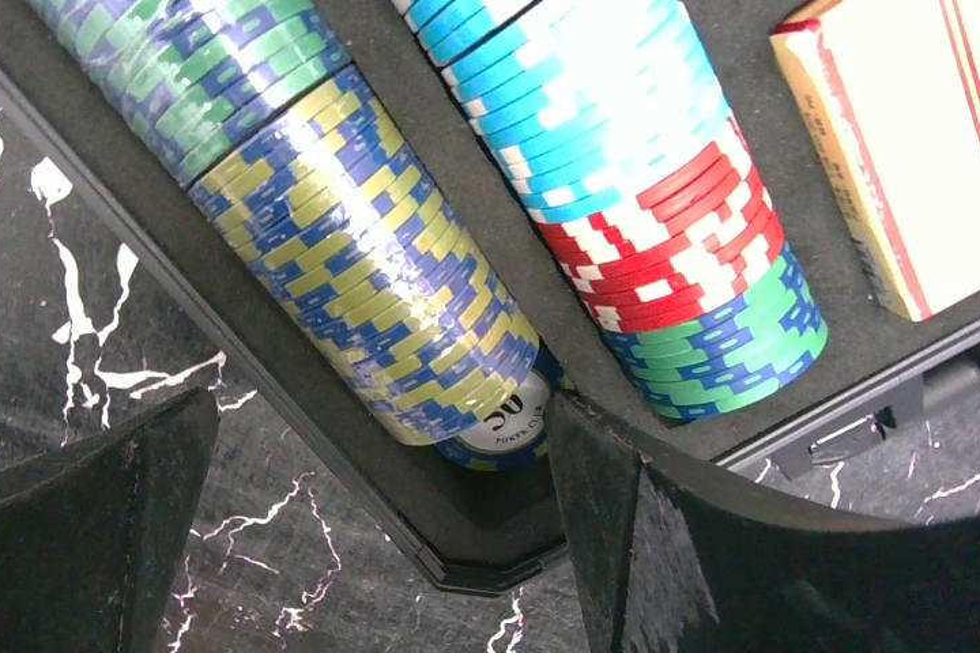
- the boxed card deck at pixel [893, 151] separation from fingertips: 11.6 cm.
